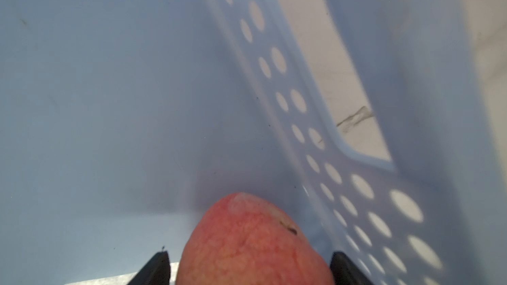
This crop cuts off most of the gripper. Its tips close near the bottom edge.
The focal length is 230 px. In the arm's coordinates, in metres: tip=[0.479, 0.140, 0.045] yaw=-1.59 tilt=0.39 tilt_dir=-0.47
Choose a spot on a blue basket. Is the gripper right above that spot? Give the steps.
Blue basket: pixel (125, 97)
Where the gripper would land: (249, 268)
Offset right in the image ≈ -0.051 m
Offset up in the image ≈ 0.066 m
Image right, in the arm's axes = (cos(yaw), sin(yaw)) = (cos(-1.59), sin(-1.59)) = (-0.019, -1.000)
Image up, in the arm's axes = (-sin(yaw), cos(yaw)) = (1.000, -0.019)
Move = offset right * image right + offset up * image up = -0.051 * (-0.019, -1.000) + 0.066 * (1.000, -0.019) = (0.067, 0.050) m
New position = tip + move = (0.479, 0.140) + (0.067, 0.050) = (0.546, 0.190) m
Length of the move = sqrt(0.067^2 + 0.050^2) = 0.084 m
Lined up (within 0.02 m)? 0.084 >= 0.02, so no
